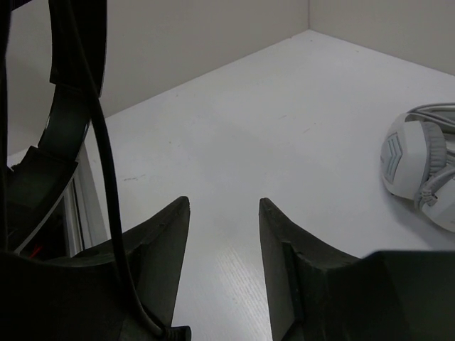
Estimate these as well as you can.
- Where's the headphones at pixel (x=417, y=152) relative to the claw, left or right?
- Right.
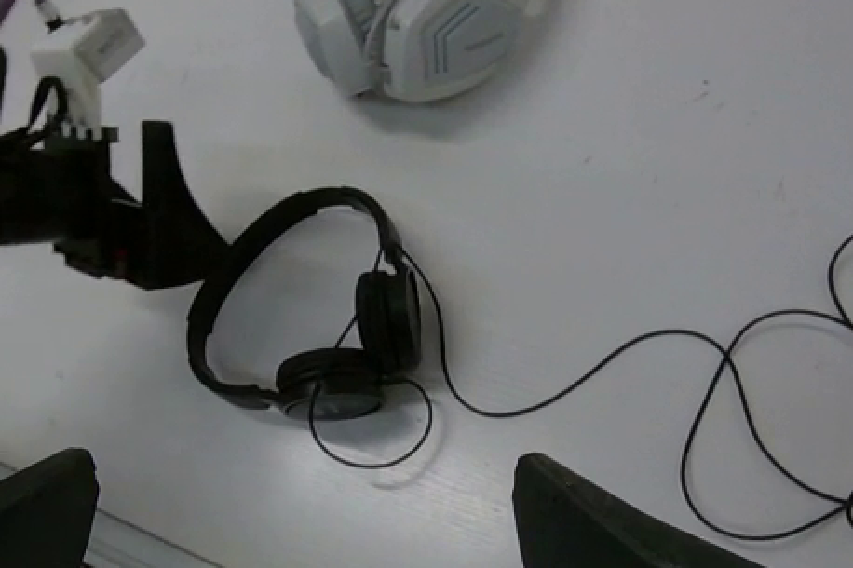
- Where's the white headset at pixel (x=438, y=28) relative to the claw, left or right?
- Right.
